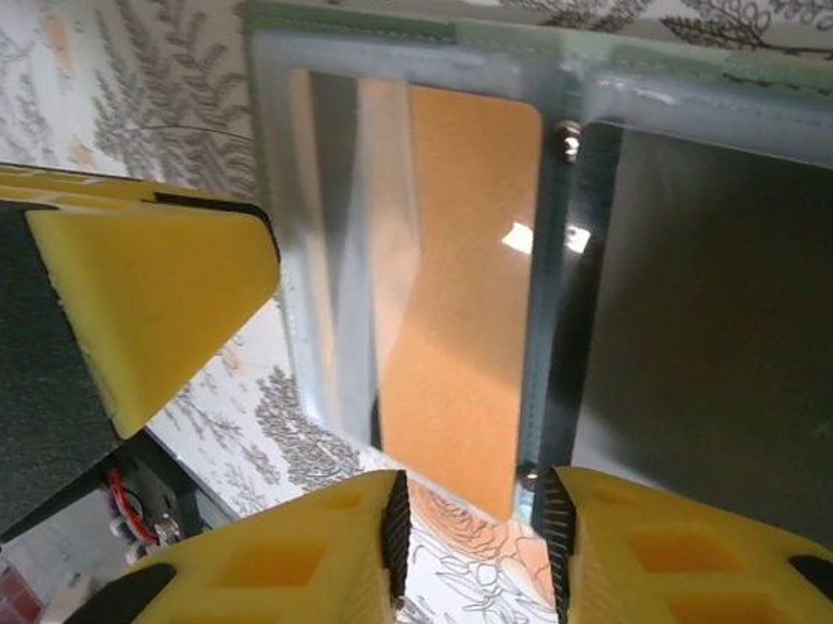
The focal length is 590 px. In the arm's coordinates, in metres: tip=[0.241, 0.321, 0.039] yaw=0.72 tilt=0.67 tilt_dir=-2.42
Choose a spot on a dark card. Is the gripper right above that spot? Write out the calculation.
Dark card: pixel (767, 347)
Where the gripper would land: (544, 428)
Gap right in the picture ~ 0.033 m
Gap up in the picture ~ 0.028 m
Picture right, in the arm's axes = (cos(yaw), sin(yaw)) = (cos(0.72), sin(0.72)) = (0.752, 0.659)
Picture up, in the arm's axes = (-sin(yaw), cos(yaw)) = (-0.659, 0.752)
Move = gap right * picture right + gap up * picture up = 0.033 * (0.752, 0.659) + 0.028 * (-0.659, 0.752) = (0.006, 0.043) m
Target = tip + move = (0.241, 0.321) + (0.006, 0.043) = (0.247, 0.364) m
Length of the move = sqrt(0.006**2 + 0.043**2) = 0.043 m
Lined up (within 0.02 m)? 0.043 >= 0.02, so no
